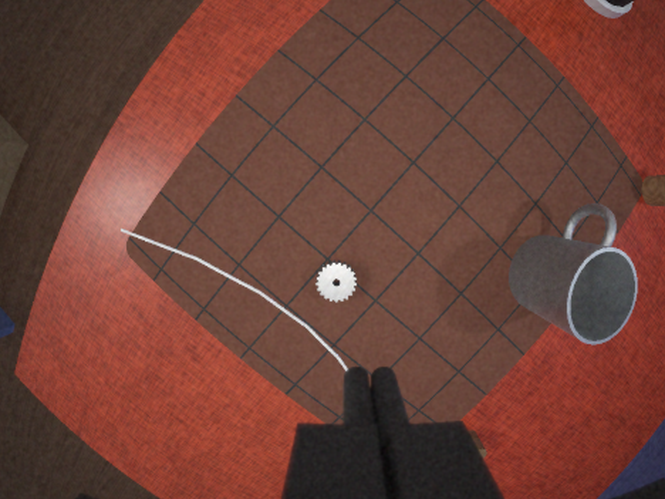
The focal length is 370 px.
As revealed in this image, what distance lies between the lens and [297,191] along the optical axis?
322 millimetres

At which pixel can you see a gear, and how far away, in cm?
(336, 287), 31.4 cm

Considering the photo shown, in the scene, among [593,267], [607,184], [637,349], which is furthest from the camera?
[637,349]

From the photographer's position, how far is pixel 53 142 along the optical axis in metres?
1.162

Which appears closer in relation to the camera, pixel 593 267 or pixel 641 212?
pixel 593 267

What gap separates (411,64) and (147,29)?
1.308 m

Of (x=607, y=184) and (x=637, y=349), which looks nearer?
(x=607, y=184)

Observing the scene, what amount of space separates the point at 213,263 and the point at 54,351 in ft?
0.853

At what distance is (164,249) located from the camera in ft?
1.085

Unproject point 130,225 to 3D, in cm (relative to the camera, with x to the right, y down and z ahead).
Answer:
(-20.3, -2.4, 32.9)

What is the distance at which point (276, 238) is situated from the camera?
32.7 cm

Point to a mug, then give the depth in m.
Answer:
(596, 287), 0.277 m

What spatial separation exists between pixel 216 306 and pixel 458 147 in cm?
27.2

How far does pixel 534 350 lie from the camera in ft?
1.106

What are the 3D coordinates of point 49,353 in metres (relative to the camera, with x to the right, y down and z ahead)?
(-0.357, 0.129, 0.351)

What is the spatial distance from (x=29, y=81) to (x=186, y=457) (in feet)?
5.708

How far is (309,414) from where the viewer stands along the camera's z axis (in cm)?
34.9

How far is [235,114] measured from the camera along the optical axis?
0.314 meters

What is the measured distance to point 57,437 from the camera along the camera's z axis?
4.407 feet
